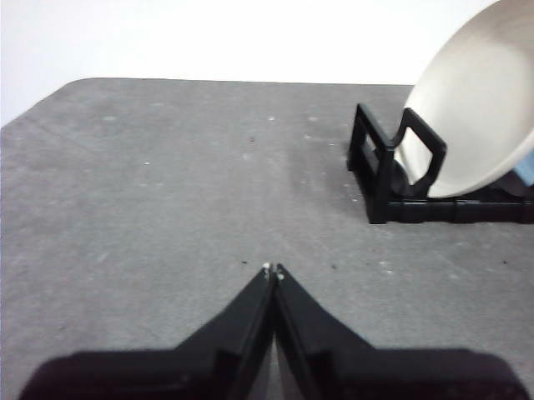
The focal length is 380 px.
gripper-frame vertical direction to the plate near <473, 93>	Up
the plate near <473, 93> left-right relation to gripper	Right
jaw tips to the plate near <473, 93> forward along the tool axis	28.6cm
